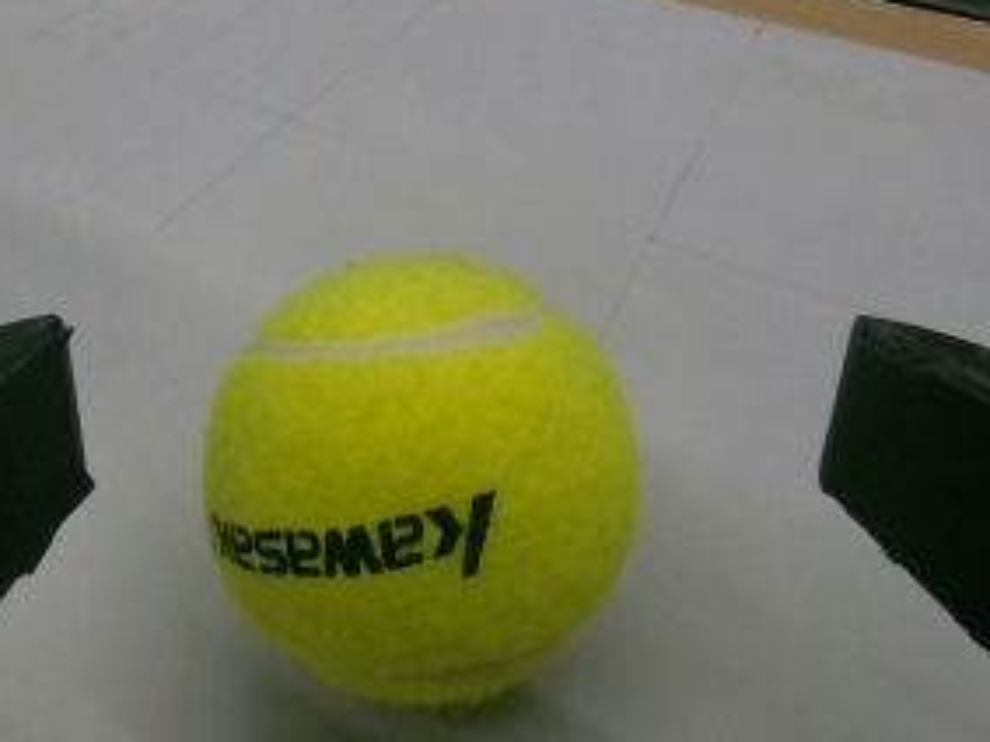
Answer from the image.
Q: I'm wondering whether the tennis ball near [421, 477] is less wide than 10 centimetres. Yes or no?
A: Yes
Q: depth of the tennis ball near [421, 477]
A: 0.089 metres
